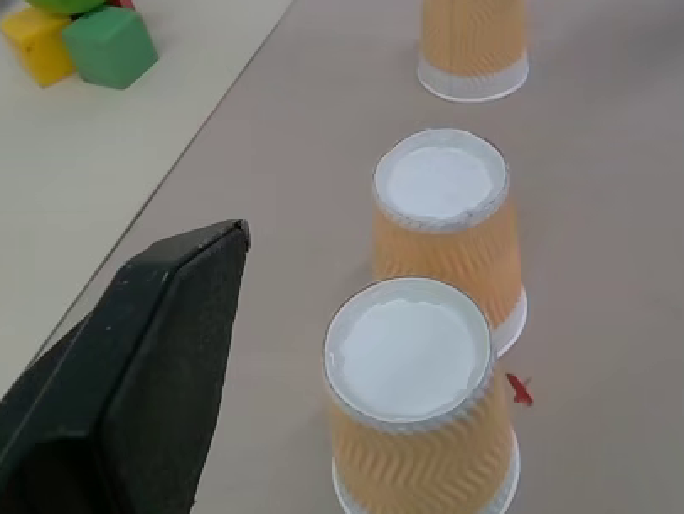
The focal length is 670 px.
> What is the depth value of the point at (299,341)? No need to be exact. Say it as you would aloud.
Thirty-one centimetres.
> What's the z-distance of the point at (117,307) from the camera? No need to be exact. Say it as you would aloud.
Seven centimetres.
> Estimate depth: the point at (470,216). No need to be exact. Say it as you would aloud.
Twenty-four centimetres.
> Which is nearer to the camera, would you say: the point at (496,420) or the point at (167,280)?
The point at (167,280).
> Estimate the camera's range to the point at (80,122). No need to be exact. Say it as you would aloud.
Forty-five centimetres.
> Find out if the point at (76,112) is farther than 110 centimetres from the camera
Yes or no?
No.
